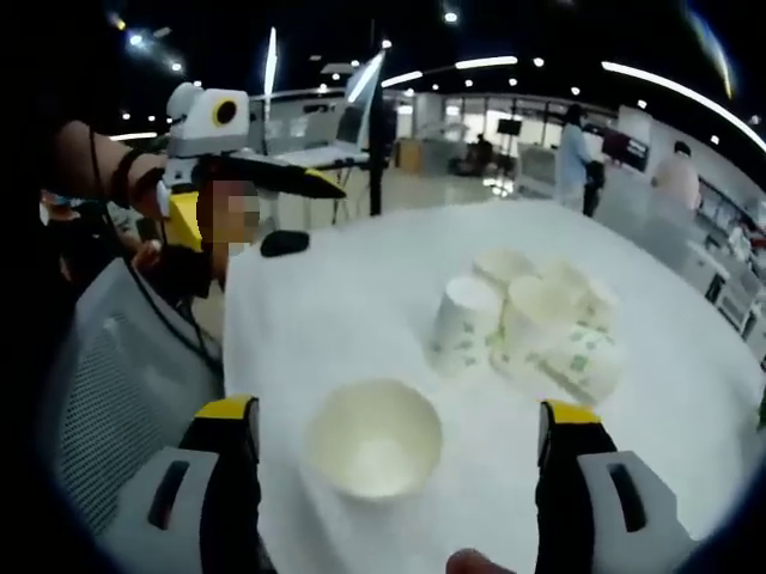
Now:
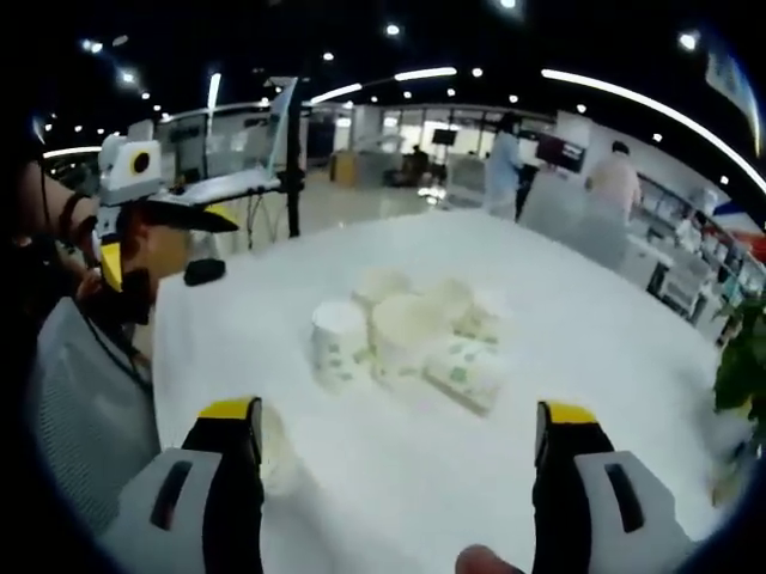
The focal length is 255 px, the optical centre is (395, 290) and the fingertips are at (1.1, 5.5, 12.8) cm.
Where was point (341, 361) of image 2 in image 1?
[473, 343]
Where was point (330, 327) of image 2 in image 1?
[467, 304]
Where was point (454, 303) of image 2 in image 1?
[571, 288]
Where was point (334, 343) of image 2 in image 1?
[469, 322]
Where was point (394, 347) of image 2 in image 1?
[528, 330]
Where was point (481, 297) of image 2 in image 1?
[595, 284]
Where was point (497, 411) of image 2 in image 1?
[607, 405]
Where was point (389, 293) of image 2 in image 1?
[515, 273]
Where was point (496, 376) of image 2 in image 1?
[613, 367]
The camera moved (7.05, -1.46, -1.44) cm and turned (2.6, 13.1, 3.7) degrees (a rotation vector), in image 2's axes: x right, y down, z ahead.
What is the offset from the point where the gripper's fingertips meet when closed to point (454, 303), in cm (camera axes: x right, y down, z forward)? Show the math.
In image 1: (571, 288)
Lens distortion: too large to triangulate
Estimated depth ≈ 28.1 cm
Right of the camera = (x − centre x) × depth ÷ focal length = (454 − 395) × 28.1 ÷ 255 = 6.5 cm
Down from the camera = (y − centre y) × depth ÷ focal length = (303 − 290) × 28.1 ÷ 255 = 1.4 cm
Offset = (right, down, depth) − fingertips = (6.5, 1.4, 28.1) − (1.1, 5.5, 12.8) = (5.4, -4.1, 15.3) cm
Would the fingertips close on that exact spot? no
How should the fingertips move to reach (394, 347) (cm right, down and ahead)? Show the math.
In image 1: (528, 330)
Lens distortion: too large to triangulate
Estimated depth ≈ 21.9 cm
Right of the camera = (x − centre x) × depth ÷ focal length = (394 − 395) × 21.9 ÷ 255 = -0.1 cm
Down from the camera = (y − centre y) × depth ÷ focal length = (347 − 290) × 21.9 ÷ 255 = 4.9 cm
Offset = (right, down, depth) − fingertips = (-0.1, 4.9, 21.9) − (1.1, 5.5, 12.8) = (-1.2, -0.6, 9.1) cm
Would the fingertips close on that exact spot? no
